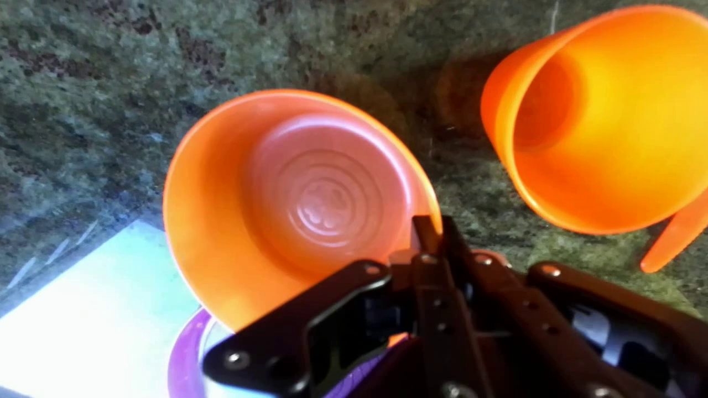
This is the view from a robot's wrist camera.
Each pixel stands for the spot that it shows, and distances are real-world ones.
- Checking: how far is the spot at x=362, y=213 from the spot at x=679, y=330?
- 5.0 inches.
- In this picture, how far from the camera is the spot at x=679, y=330?
- 3.7 inches.
- Give me the difference in range between the orange bowl located at x=301, y=210 and the spot at x=565, y=381, the first being farther.
- 4.9 inches.
- Tell me the distance from the viewpoint to the spot at x=565, y=336.
- 3.4 inches.
- Looking at this photo, what's the depth of the spot at x=362, y=213?
- 7.7 inches.
- Quick one: depth of the spot at x=656, y=90?
- 6.3 inches.
